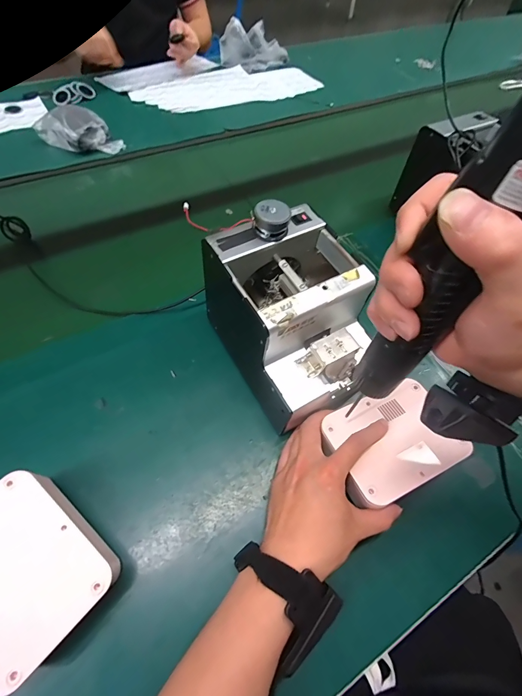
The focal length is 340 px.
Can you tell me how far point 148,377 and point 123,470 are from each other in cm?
11.0

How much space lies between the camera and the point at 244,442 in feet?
1.238

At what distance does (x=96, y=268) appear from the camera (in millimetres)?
487

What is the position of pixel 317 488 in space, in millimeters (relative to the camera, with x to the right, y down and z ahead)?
(49, 121, 288)

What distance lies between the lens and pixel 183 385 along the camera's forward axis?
0.407 m

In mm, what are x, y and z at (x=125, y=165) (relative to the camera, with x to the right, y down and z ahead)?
(-285, -384, 706)

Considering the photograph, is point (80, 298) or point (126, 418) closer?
point (126, 418)

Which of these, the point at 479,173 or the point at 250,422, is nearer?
the point at 479,173

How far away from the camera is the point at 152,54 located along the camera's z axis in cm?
95.1

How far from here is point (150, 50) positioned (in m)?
0.943

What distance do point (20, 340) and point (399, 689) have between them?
0.570 m

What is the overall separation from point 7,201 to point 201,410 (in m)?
0.566

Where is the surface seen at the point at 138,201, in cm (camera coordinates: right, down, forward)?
(-27.4, -33.0, 75.4)

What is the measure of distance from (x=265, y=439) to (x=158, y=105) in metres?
0.831

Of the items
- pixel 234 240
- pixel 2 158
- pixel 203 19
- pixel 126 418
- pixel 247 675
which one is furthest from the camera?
pixel 203 19

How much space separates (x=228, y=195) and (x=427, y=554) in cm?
61.2

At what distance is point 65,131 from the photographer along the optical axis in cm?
63.0

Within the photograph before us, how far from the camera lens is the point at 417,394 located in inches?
14.52

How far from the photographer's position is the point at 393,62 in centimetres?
103.7

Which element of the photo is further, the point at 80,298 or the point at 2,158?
the point at 2,158

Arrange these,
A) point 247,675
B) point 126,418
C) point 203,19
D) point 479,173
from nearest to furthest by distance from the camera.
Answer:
point 479,173 → point 247,675 → point 126,418 → point 203,19

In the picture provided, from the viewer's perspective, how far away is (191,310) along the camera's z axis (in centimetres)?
45.4

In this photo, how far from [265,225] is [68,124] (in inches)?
22.39
